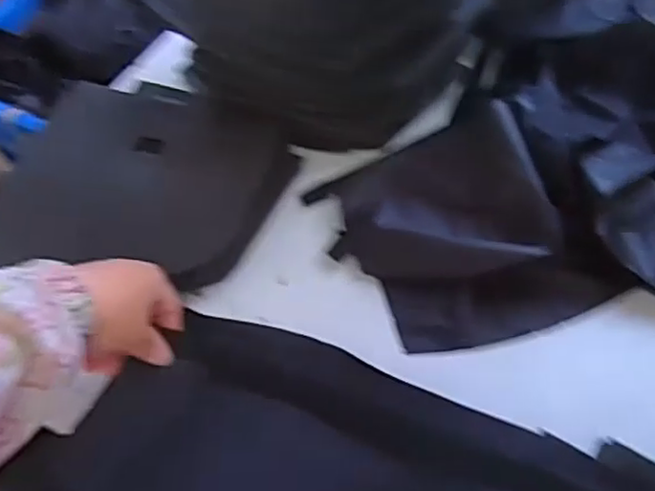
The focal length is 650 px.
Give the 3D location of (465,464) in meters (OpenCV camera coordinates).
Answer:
(0.102, 0.155, 0.464)

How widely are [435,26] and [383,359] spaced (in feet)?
0.96

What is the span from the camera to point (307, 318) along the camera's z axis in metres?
0.57

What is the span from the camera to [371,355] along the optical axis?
1.769 feet

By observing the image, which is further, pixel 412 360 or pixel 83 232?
pixel 83 232

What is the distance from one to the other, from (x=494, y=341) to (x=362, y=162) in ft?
0.72

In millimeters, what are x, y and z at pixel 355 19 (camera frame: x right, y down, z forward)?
(25, -181, 513)

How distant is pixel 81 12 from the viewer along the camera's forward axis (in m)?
0.96

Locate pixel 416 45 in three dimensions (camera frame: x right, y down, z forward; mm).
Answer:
(82, -178, 561)

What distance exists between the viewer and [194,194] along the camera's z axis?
0.62m

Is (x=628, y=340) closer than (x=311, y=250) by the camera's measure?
Yes

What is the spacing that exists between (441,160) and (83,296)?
31.4cm

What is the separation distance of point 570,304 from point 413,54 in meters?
0.26

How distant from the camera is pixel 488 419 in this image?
0.47 metres

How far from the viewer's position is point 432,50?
0.58m

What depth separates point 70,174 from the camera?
0.62 metres

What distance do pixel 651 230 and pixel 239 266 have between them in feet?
1.21

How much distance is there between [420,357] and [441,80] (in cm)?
28.0

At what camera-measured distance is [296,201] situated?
2.057 feet

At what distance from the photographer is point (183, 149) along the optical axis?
63.9 centimetres
